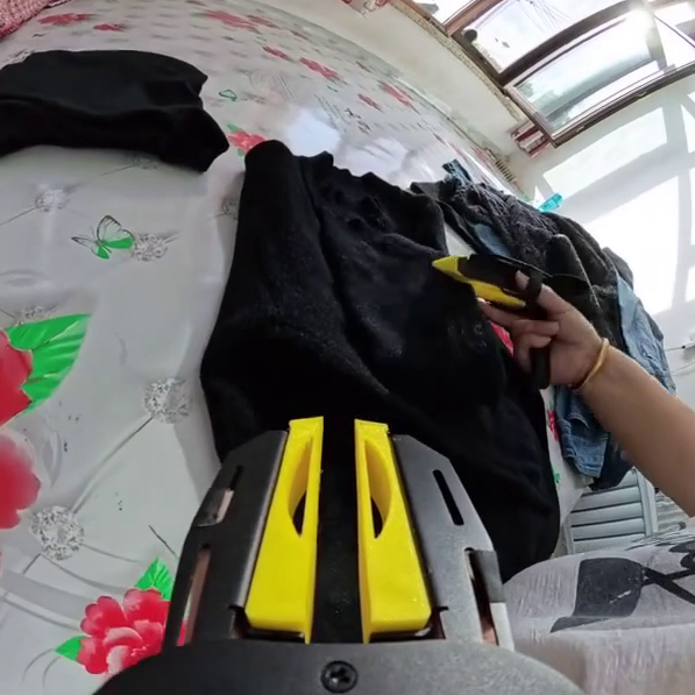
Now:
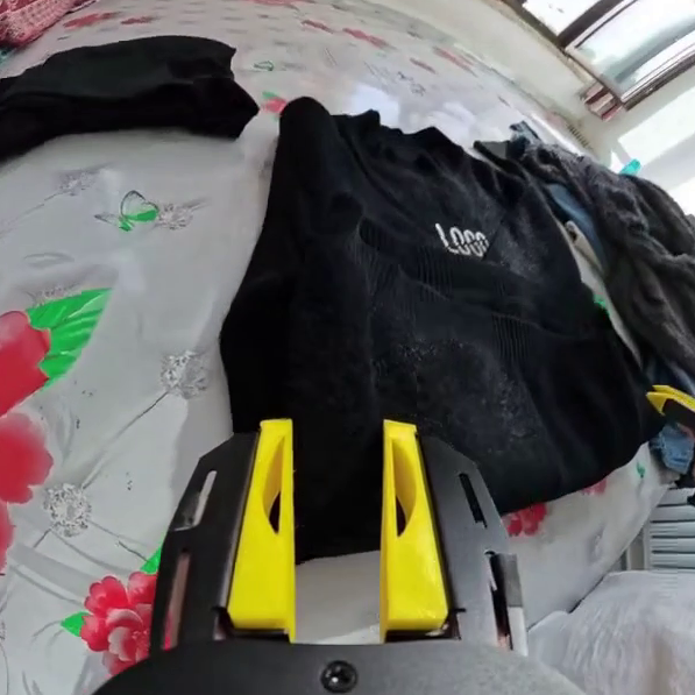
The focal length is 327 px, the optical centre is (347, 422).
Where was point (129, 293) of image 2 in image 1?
[110, 320]
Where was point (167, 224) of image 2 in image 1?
[142, 253]
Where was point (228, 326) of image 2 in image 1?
[208, 358]
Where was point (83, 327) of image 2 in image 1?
[65, 351]
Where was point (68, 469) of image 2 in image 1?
[57, 492]
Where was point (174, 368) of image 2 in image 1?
[157, 395]
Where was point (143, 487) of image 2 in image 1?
[134, 507]
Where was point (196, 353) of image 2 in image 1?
[177, 381]
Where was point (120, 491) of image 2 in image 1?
[111, 512]
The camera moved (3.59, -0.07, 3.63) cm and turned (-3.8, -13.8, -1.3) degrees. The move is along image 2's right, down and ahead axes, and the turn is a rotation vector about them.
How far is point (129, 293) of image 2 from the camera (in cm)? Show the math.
Match in image 1: (110, 320)
Lens distortion: too large to triangulate
Depth ≈ 20.2 cm
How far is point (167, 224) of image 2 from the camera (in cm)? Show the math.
Match in image 1: (142, 253)
Lens distortion: too large to triangulate
Depth ≈ 22.4 cm
